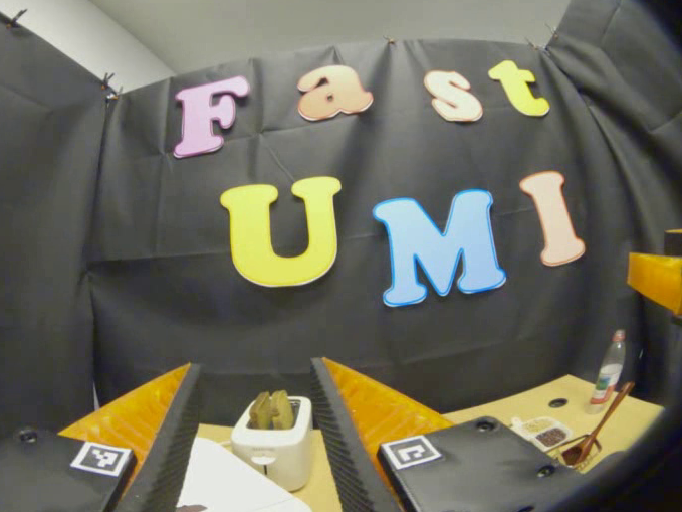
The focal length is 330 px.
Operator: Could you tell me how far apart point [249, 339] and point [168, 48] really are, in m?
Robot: 2.929m or so.
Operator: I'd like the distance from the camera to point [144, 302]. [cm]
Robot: That's 87.2cm.
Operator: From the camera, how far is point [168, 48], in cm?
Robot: Approximately 201.2cm.
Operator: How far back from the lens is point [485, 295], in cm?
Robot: That's 78.4cm.
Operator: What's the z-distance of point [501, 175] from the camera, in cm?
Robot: Looks like 81.5cm.
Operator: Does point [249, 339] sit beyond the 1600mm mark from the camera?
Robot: No
